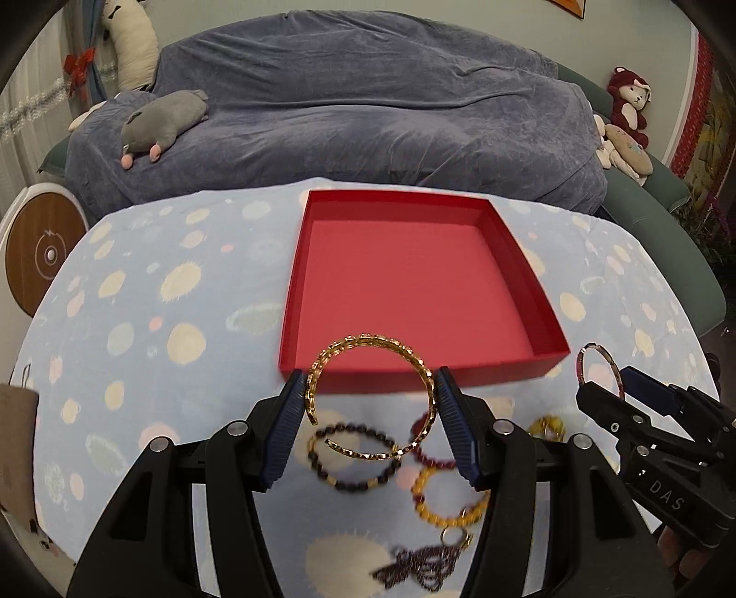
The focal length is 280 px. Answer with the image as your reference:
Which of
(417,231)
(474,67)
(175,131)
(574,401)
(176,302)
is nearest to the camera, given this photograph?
(574,401)

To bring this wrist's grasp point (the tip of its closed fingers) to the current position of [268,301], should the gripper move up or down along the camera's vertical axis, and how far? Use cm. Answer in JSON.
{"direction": "up", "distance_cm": 3.2}

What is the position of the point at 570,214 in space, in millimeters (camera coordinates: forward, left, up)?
(460, -420, 175)

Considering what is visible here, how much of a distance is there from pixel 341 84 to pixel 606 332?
46.92 inches

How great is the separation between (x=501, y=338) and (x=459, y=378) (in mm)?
86

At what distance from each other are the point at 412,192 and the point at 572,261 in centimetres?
27.4

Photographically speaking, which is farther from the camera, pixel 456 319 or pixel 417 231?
pixel 417 231

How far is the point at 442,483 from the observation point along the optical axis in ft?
0.581

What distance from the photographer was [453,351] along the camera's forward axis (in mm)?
253

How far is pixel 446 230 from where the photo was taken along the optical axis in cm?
36.7

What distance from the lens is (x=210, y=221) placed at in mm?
361

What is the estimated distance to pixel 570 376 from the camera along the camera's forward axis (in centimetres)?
23.6

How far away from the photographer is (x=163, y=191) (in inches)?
27.72

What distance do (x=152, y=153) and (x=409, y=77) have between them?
1.027 meters

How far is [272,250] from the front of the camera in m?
0.326

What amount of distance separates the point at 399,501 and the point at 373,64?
1323 millimetres

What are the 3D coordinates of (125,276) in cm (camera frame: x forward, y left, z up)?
(28.5, 33.9, 3.1)

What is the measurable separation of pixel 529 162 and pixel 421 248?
0.808m

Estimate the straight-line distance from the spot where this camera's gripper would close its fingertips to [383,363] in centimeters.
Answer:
11.3

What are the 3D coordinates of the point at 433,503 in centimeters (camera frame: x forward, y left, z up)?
(16.7, -4.8, -15.2)

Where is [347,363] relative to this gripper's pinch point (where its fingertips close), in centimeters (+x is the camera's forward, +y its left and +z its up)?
(10.8, 1.8, -2.1)

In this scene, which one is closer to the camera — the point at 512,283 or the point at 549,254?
the point at 512,283

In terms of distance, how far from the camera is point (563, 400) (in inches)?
8.63

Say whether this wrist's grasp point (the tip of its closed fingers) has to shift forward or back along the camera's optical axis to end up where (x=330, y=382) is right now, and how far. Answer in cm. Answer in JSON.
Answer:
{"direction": "forward", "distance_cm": 7.3}

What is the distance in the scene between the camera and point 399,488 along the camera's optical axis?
17.5cm

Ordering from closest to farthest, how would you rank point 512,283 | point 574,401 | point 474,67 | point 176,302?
point 574,401
point 176,302
point 512,283
point 474,67

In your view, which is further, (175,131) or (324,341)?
(175,131)
